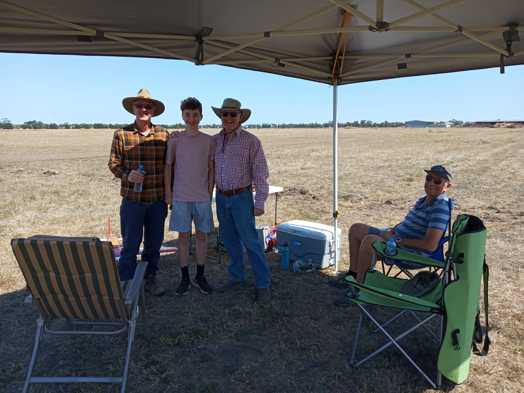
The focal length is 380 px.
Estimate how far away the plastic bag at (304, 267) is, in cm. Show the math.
Opposite edges: (292, 267), (315, 265)
True size ≈ 27.6 cm
Apparent size = sqrt((315 - 292)^2 + (267 - 265)^2) = 23 px
Depth = focal length * true size / apparent size = 380 * 27.6 / 23 = 456.0 cm
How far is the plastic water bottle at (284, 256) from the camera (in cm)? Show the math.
Opposite edges: (285, 241), (285, 269)
True size ≈ 35.0 cm
Apparent size = 269 - 241 = 28 px
Depth = focal length * true size / apparent size = 380 * 35.0 / 28 = 475.0 cm
